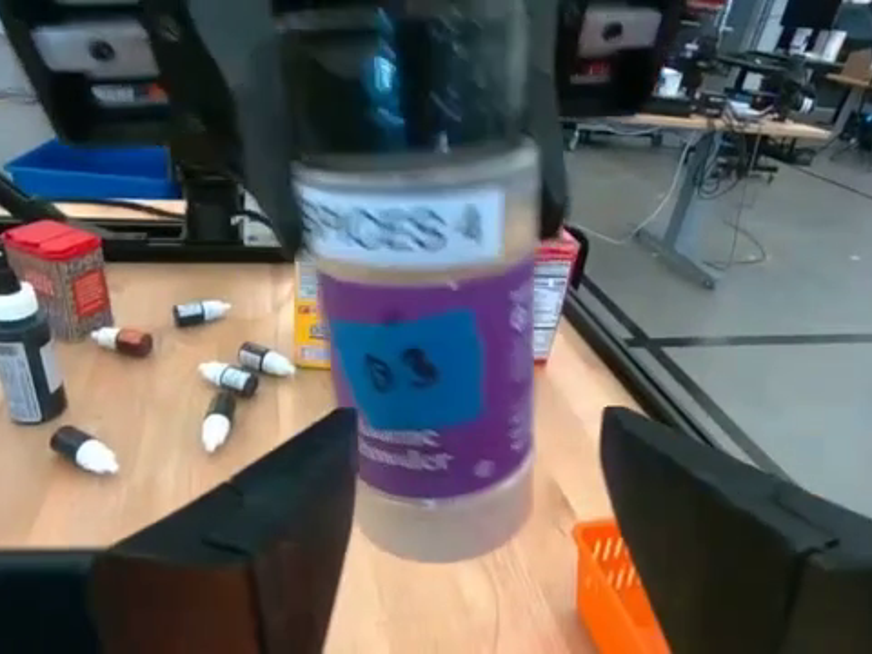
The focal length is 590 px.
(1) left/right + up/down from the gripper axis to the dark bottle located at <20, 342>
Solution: 262 mm left and 79 mm down
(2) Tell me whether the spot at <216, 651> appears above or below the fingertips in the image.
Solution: below
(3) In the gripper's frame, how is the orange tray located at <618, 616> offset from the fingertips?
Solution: 82 mm right, 166 mm down and 113 mm forward
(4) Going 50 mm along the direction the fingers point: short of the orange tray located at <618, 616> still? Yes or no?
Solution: yes
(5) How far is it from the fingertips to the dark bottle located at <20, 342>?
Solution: about 366 mm
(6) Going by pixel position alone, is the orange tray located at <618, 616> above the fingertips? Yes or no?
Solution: no
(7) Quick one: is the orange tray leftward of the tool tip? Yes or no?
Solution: no
